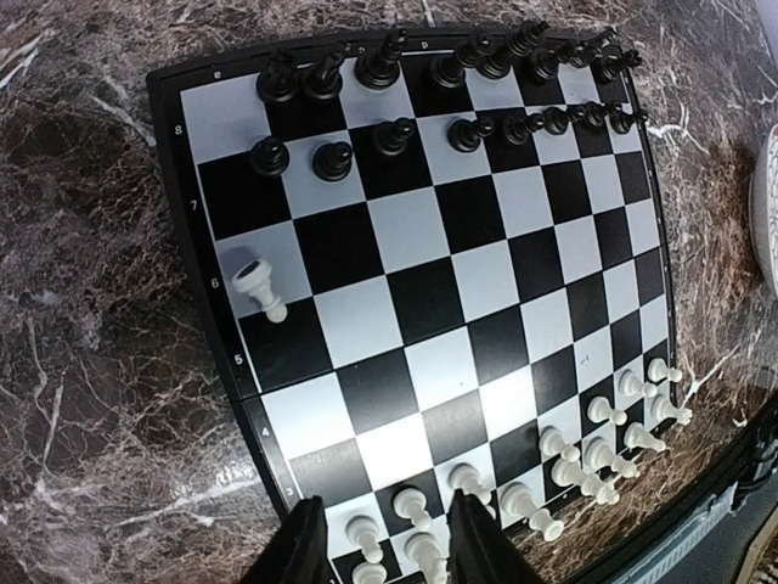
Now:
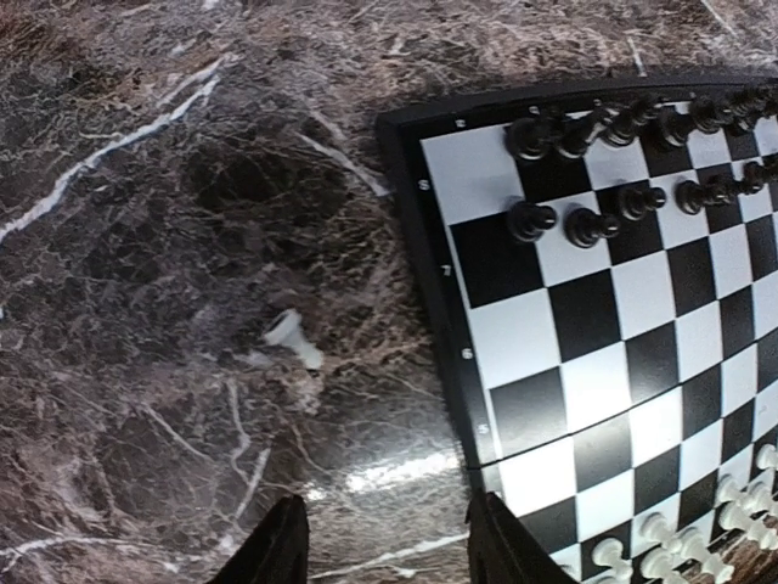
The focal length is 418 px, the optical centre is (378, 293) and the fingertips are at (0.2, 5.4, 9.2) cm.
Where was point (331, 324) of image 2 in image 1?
[107, 263]
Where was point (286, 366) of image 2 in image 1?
[72, 304]
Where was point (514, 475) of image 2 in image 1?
[280, 411]
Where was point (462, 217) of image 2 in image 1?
[210, 156]
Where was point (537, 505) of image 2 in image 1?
[313, 446]
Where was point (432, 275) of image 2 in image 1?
[180, 210]
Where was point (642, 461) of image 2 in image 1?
[431, 405]
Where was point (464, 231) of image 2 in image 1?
[212, 169]
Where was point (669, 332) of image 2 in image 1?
[444, 269]
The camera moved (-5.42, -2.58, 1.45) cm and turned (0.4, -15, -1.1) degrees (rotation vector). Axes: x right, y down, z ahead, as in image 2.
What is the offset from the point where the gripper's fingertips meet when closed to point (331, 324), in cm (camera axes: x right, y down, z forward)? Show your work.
In image 1: (107, 263)
Lens distortion: too large to triangulate
Depth by eye ≈ 16.5 cm
Right of the camera = (x - centre x) · depth / focal length = (331 - 378) · 16.5 / 418 = -1.9 cm
Down from the camera = (y - centre y) · depth / focal length = (324 - 293) · 16.5 / 418 = 1.2 cm
Offset = (right, down, depth) - fingertips = (-1.9, 1.2, 16.5) - (0.2, 5.4, 9.2) = (-2.1, -4.2, 7.3) cm
Between the fingers? no
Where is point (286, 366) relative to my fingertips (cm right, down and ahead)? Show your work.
In image 1: (72, 304)
Lens distortion: too large to triangulate
Depth by eye ≈ 16.5 cm
Right of the camera = (x - centre x) · depth / focal length = (286 - 378) · 16.5 / 418 = -3.6 cm
Down from the camera = (y - centre y) · depth / focal length = (366 - 293) · 16.5 / 418 = 2.9 cm
Offset = (right, down, depth) - fingertips = (-3.6, 2.9, 16.5) - (0.2, 5.4, 9.2) = (-3.8, -2.5, 7.3) cm
Between the fingers? no
